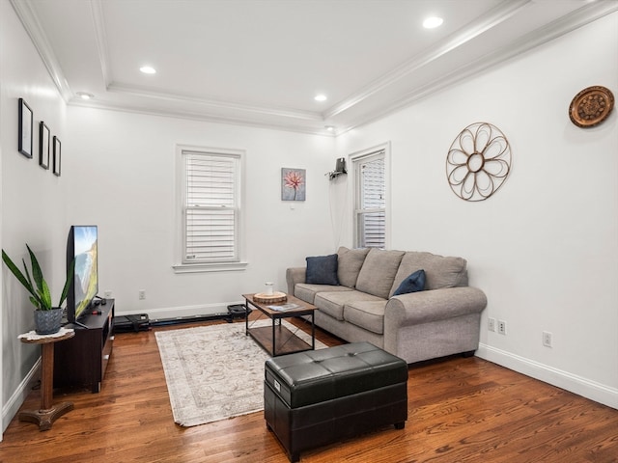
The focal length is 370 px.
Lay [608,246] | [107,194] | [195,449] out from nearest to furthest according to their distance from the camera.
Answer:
[195,449], [608,246], [107,194]

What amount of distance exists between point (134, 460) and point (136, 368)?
1394 mm

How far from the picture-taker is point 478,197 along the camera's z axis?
3461mm

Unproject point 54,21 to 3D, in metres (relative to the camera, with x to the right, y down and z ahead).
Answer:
(-1.87, -1.54, 2.71)

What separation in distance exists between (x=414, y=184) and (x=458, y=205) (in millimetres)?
696

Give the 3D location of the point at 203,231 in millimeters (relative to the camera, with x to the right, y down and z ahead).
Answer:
(-1452, 7, 5059)

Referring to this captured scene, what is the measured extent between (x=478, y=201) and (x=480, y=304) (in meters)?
0.95

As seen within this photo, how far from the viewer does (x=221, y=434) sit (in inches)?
84.7

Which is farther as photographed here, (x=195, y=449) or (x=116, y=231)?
(x=116, y=231)

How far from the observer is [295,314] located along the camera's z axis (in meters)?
3.36

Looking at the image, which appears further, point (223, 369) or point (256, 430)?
point (223, 369)

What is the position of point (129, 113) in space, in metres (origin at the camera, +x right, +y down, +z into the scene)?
(-2.26, -1.49, 4.64)

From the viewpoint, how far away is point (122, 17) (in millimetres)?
2873

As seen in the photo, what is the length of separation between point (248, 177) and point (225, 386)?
124 inches

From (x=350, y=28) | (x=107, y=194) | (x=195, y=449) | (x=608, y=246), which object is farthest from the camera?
(x=107, y=194)

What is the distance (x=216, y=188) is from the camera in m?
5.14

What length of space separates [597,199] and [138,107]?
190 inches

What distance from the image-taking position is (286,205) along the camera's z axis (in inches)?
218

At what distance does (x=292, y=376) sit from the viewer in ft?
6.45

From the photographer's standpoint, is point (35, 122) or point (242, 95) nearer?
point (35, 122)

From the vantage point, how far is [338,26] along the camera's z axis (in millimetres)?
3008

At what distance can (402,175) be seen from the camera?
4457 mm

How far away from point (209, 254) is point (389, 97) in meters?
3.10
